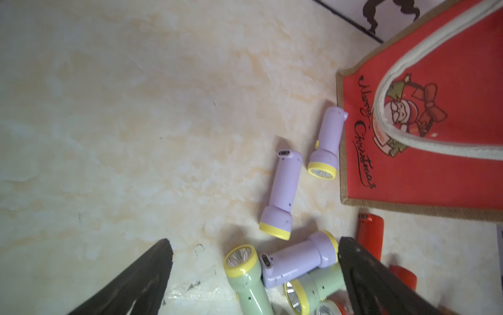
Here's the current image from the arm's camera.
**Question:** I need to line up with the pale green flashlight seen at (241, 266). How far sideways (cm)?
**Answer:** The left/right gap between the gripper fingers and the pale green flashlight seen at (241, 266) measures 1.4 centimetres to the left.

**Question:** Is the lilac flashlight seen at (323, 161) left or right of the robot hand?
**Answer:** Measured against the claw, the lilac flashlight seen at (323, 161) lies right.

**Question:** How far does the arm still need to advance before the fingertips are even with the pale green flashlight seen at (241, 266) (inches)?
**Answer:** Moving straight along its axis, the tool tip reaches the level of the pale green flashlight seen at (241, 266) after 2.7 inches.

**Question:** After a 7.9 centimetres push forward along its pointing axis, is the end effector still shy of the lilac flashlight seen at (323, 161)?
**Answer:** yes

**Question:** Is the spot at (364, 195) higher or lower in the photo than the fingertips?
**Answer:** In the photo, the spot at (364, 195) appears higher than the fingertips.

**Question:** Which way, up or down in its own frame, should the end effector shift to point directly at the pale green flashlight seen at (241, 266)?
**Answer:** In the gripper's frame, the vertical direction toward the pale green flashlight seen at (241, 266) is down.

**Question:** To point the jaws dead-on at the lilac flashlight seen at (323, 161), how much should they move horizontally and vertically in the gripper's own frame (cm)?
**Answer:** In the gripper frame, pointing the fingers straight at the lilac flashlight seen at (323, 161) calls for a shift of 11.1 centimetres to the right and 5.0 centimetres down.

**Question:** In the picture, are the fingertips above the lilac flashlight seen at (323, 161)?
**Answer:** No.

